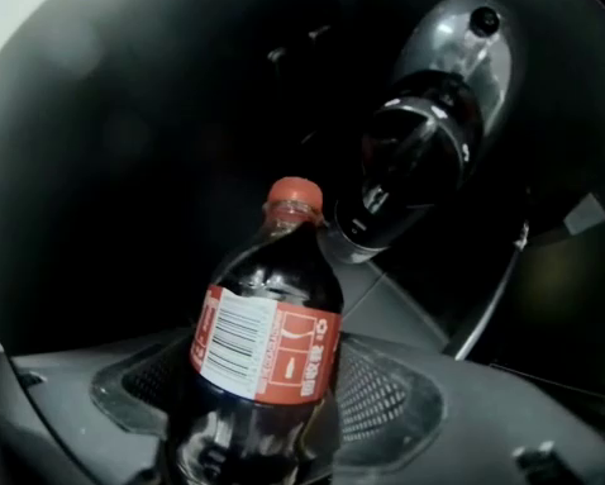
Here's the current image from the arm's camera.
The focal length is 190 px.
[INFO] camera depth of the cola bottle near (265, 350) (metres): 0.069
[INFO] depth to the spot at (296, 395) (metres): 0.068
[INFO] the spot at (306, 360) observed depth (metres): 0.073
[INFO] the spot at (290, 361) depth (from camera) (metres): 0.070
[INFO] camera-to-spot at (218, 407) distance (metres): 0.062
